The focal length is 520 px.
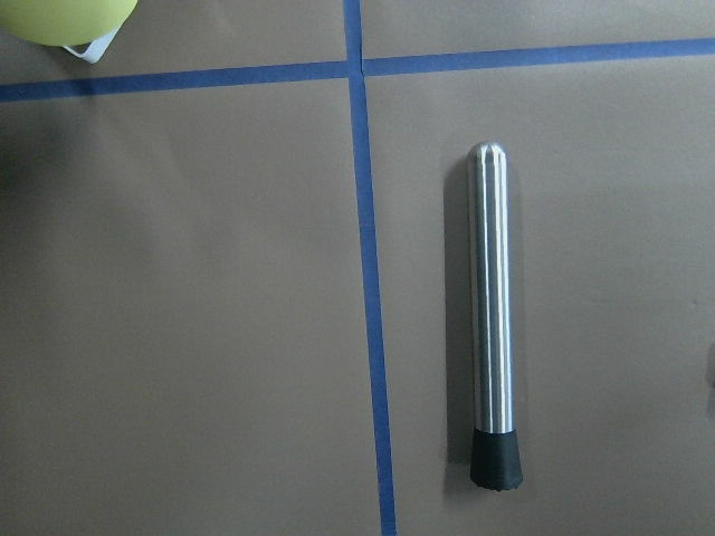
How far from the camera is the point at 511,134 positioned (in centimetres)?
31.8

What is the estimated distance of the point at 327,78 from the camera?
0.311 m

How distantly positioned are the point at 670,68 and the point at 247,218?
10.83 inches

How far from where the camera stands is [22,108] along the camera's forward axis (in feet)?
1.003

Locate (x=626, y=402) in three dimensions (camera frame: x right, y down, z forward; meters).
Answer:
(0.176, 0.086, 0.340)

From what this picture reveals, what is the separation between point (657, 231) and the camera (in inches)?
12.91

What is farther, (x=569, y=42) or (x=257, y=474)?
(x=257, y=474)

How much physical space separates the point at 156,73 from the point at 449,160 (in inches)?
7.17

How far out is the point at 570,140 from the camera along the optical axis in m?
0.320

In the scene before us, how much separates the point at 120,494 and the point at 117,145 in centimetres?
22.0

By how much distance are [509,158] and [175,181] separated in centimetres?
20.4

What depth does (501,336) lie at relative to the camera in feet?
1.031

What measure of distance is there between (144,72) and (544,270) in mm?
271

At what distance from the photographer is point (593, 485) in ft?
1.135

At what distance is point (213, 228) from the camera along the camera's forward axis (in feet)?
1.043

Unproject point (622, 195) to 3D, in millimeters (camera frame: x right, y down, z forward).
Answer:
(166, -47, 325)

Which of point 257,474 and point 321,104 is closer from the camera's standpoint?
point 321,104

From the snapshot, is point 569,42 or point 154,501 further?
point 154,501

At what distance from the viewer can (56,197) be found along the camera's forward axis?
1.024 ft

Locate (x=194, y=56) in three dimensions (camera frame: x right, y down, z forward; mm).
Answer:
(-96, -127, 306)

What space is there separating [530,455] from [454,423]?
0.056 m
